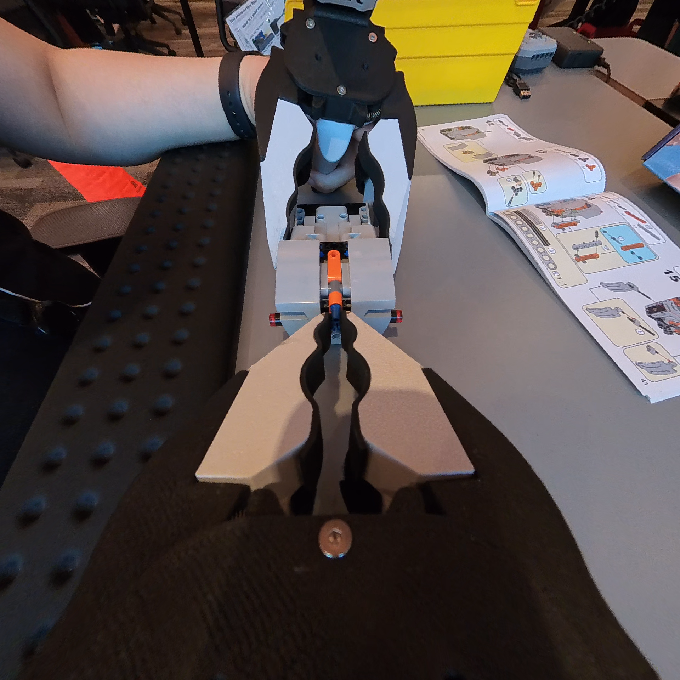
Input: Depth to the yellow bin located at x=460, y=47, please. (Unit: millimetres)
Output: Looks like 339 millimetres.
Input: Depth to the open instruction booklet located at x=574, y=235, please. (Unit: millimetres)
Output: Looks like 236 millimetres.
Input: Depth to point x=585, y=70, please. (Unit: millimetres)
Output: Looks like 450 millimetres.
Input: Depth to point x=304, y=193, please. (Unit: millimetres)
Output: Looks like 290 millimetres.
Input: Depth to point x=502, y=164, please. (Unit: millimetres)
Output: Looks like 285 millimetres.
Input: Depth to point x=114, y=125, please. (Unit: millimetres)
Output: Looks like 280 millimetres.
